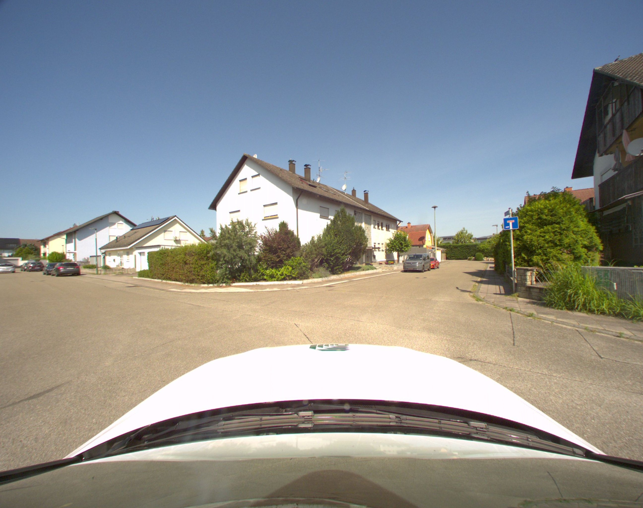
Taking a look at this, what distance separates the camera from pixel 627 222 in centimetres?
1011

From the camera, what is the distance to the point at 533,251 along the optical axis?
35.4 feet

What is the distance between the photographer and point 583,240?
9.74 m

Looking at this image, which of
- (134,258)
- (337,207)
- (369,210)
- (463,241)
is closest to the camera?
(337,207)

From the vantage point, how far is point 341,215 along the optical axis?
19945 mm

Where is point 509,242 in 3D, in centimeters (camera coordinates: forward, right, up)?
(1176, 895, 47)

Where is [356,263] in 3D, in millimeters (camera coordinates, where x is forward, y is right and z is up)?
(21272, 2700, -986)

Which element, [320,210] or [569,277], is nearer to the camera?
[569,277]

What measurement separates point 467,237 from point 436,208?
3274cm

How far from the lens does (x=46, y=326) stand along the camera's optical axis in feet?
19.7

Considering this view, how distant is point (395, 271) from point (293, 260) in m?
13.5

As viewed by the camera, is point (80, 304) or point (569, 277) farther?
point (80, 304)

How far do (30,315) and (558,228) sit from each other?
19.2m

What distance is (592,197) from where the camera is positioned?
53.4ft

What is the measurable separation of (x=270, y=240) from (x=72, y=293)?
10.1 meters

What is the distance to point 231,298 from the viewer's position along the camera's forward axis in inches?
375

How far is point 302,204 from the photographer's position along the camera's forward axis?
1880 cm

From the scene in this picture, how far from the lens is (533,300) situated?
7.62 meters

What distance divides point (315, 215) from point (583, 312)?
1655 cm

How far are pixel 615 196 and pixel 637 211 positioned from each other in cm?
279

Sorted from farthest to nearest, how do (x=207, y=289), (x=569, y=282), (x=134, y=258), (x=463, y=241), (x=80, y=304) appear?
(x=463, y=241) → (x=134, y=258) → (x=207, y=289) → (x=80, y=304) → (x=569, y=282)

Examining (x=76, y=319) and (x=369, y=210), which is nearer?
(x=76, y=319)

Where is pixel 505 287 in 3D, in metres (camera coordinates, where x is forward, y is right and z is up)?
(11.10, 8.26, -1.58)
